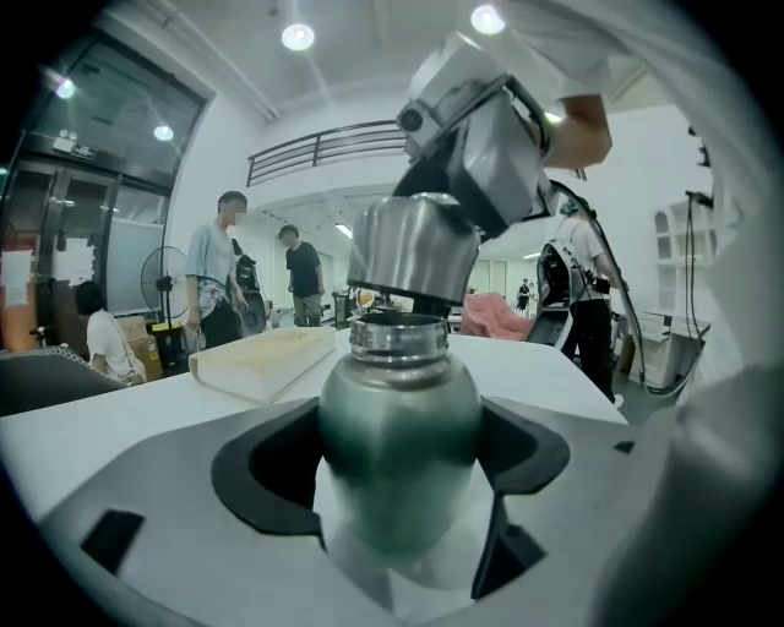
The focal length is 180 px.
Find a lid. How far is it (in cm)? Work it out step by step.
Location: (393, 338)
Edges: (349, 338), (446, 338)
Apparent size = 446 − 349 = 97 px
Actual size ≈ 4.1 cm
Depth = focal length × actual size / apparent size = 180 × 4.1 / 97 = 7.6 cm
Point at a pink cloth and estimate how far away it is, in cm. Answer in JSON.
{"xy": [480, 323], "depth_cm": 173.2}
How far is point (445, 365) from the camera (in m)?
0.08
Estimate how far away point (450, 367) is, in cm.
7.8
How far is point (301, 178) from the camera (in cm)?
205.0
